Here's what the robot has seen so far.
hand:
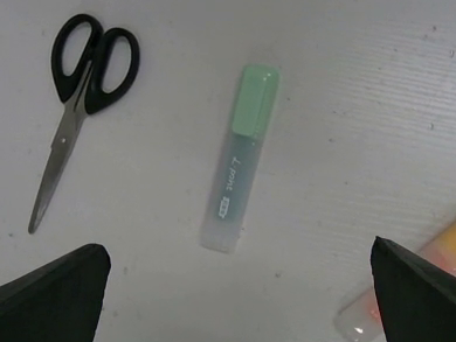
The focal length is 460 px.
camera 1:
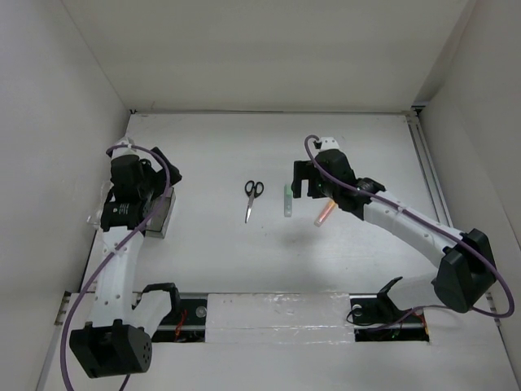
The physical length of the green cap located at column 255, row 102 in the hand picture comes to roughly 4.4 cm.
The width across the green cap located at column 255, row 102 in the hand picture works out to 2.3 cm.
